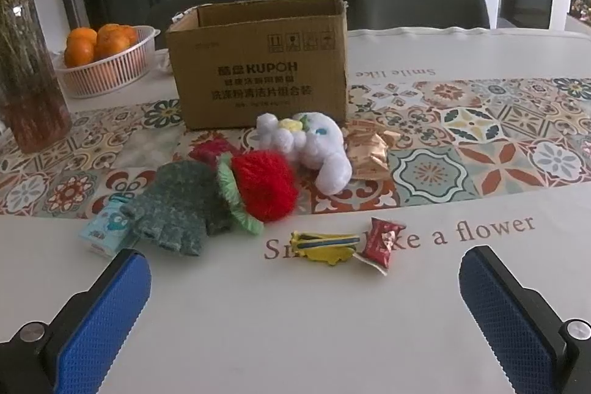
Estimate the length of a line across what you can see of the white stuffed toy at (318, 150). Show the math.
Actual size ≈ 11.6 cm
Edges: (267, 113), (351, 174)
Size in pixels = √((351 − 267)² + (174 − 113)²) = 104 px
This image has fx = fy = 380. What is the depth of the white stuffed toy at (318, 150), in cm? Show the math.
Depth = focal length × actual size ÷ size in pixels = 380 × 11.6 ÷ 104 = 42.4 cm
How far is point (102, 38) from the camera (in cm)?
66.4
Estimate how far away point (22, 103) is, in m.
0.493
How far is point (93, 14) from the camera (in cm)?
170.5
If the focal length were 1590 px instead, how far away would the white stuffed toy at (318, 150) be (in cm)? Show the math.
Depth = focal length × actual size ÷ size in pixels = 1590 × 11.6 ÷ 104 = 177.3 cm
